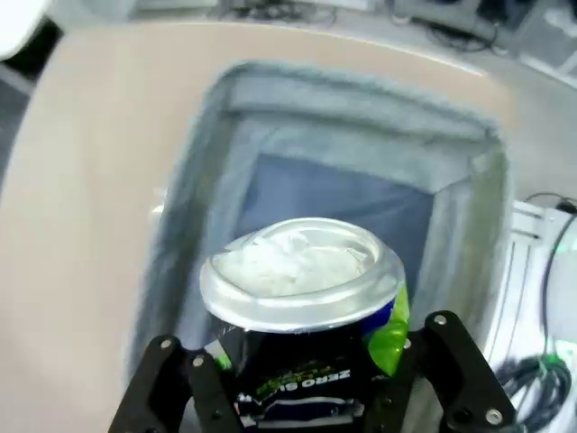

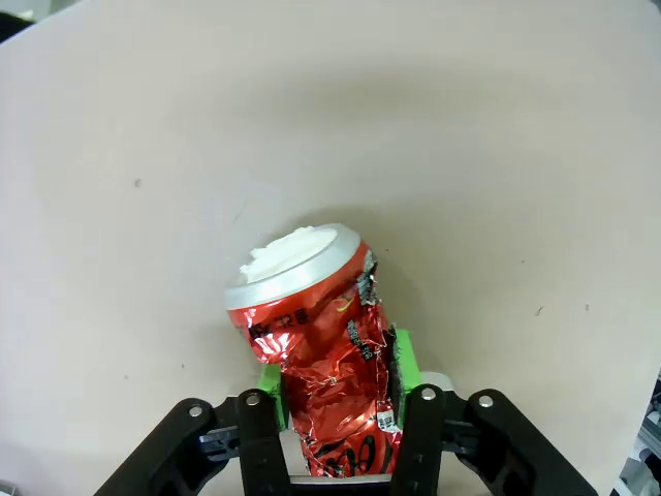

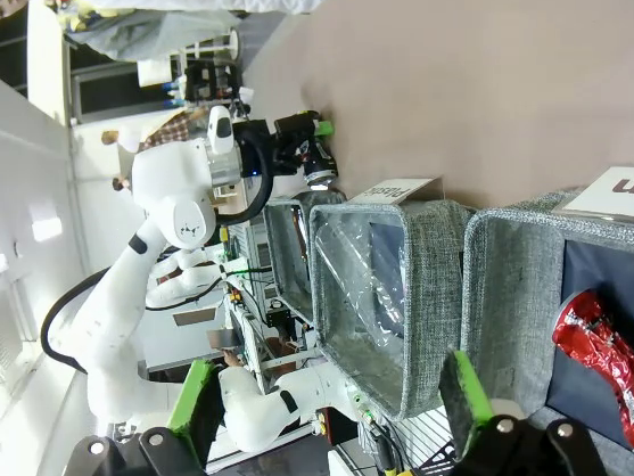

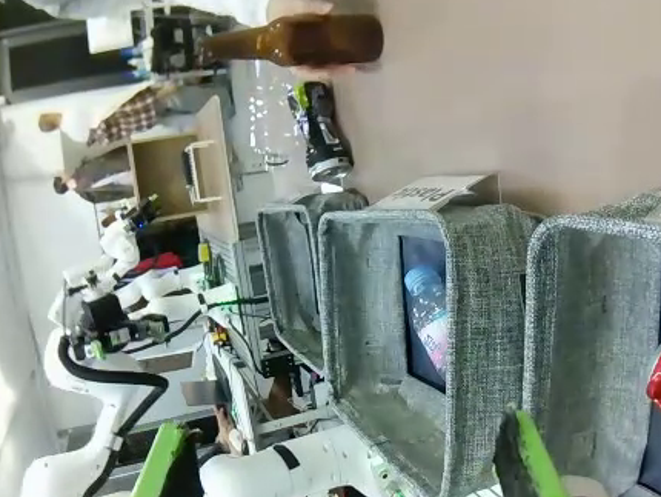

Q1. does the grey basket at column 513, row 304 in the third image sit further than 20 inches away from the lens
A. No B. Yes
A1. A

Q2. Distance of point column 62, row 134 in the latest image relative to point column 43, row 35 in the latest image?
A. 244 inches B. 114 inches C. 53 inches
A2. C

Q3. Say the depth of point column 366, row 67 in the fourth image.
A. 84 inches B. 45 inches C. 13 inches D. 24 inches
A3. D

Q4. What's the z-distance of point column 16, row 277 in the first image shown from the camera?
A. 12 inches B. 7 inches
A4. A

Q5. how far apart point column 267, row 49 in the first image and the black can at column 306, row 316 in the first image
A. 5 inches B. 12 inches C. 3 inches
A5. B

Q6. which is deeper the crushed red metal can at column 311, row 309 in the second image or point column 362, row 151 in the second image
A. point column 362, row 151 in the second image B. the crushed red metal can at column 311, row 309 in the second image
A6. A

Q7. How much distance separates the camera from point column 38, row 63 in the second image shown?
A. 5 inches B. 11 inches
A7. A

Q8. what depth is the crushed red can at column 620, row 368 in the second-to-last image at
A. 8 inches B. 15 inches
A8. A

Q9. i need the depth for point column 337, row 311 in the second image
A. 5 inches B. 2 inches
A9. A

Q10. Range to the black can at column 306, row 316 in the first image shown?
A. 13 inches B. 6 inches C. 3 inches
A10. C

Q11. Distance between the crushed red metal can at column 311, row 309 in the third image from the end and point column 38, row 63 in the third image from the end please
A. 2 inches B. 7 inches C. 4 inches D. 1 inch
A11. B

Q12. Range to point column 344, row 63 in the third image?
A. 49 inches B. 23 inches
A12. B

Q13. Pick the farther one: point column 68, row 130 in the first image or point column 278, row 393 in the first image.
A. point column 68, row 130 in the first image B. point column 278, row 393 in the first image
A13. A

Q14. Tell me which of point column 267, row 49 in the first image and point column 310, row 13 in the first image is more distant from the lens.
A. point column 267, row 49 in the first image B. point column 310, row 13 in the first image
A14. B

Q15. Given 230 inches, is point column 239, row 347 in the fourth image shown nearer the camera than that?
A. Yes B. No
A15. A

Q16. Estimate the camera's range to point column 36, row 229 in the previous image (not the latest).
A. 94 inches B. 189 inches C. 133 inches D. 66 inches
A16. C

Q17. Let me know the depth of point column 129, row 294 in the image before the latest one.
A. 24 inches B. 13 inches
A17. A

